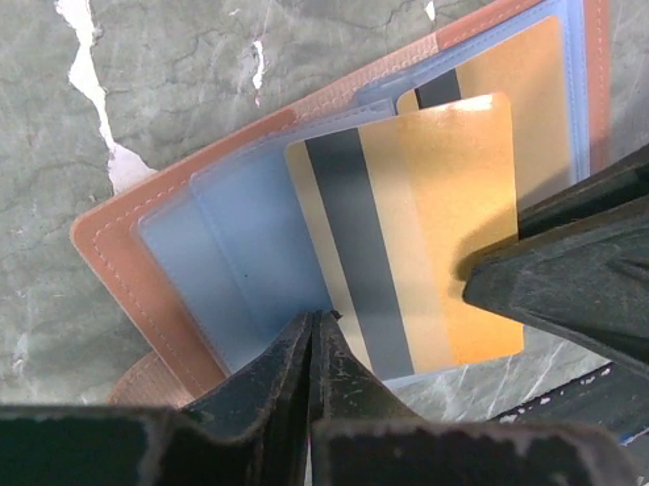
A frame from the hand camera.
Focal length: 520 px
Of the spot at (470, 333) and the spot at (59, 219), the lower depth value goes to the spot at (59, 219).
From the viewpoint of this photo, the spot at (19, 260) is 11.5 cm away.
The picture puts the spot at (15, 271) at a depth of 11.5 cm.
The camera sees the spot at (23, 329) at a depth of 12.1 cm.
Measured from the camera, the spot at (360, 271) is 13.7 cm away.
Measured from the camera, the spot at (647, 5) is 16.5 cm away.
